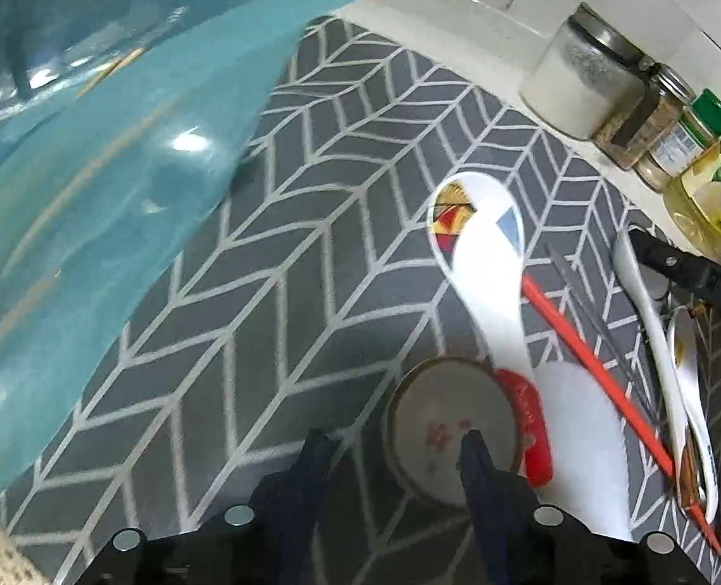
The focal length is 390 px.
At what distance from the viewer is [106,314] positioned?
124 millimetres

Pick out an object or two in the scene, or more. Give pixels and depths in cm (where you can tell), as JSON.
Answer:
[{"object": "grey herringbone mat", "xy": [268, 293], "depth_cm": 14.1}, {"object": "brown-rimmed flower spoon", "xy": [438, 419], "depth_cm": 12.7}, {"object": "red chopstick", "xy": [597, 370], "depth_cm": 15.7}, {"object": "translucent blue bowl", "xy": [46, 200]}]

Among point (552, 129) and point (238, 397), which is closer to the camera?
point (238, 397)

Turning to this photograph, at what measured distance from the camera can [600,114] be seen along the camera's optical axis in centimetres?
24.0

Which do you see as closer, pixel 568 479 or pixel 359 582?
pixel 359 582

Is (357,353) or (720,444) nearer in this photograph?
(357,353)

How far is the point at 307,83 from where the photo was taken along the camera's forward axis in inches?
8.16

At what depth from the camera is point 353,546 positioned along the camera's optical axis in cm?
10.6

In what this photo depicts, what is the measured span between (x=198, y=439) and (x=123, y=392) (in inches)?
1.25

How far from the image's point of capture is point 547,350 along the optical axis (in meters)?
0.159

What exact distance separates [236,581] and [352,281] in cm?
11.4

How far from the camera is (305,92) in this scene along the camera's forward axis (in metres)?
0.202

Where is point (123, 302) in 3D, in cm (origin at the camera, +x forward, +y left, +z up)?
(12.7, 8.9, -0.1)

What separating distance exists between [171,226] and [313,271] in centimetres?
6.3

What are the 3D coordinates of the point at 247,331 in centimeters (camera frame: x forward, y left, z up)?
(13.3, 4.0, -1.3)

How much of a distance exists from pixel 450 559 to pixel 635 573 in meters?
0.074

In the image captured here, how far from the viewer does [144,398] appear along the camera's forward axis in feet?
0.373

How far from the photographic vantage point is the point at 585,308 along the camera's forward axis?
177mm
